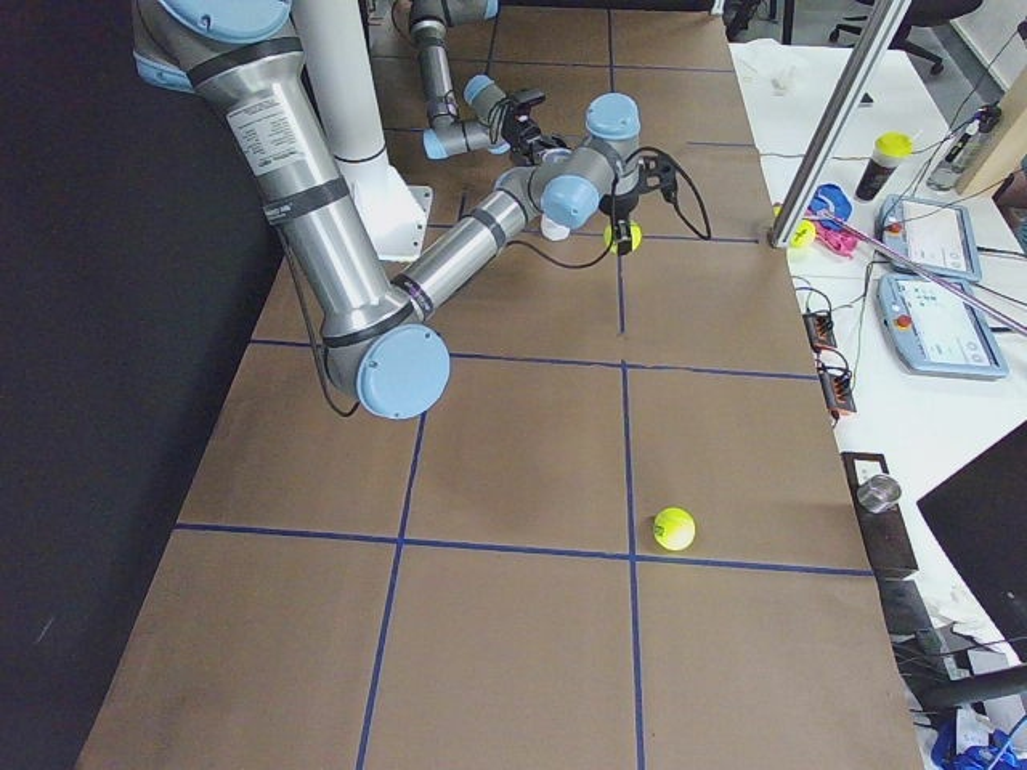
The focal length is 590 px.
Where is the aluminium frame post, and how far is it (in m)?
(880, 29), 1.020 m
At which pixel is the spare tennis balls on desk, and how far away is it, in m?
(806, 233), 1.547 m
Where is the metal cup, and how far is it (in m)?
(875, 494), 1.080 m
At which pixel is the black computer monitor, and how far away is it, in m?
(979, 517), 0.884 m
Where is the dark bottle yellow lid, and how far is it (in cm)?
(891, 146), 156.2 cm
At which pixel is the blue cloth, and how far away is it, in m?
(830, 204), 1.679 m
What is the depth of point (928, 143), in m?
1.855
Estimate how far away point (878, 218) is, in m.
1.639
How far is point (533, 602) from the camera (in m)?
0.966
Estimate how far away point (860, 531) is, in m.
1.044
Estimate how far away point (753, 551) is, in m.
1.015
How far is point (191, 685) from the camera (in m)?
0.895
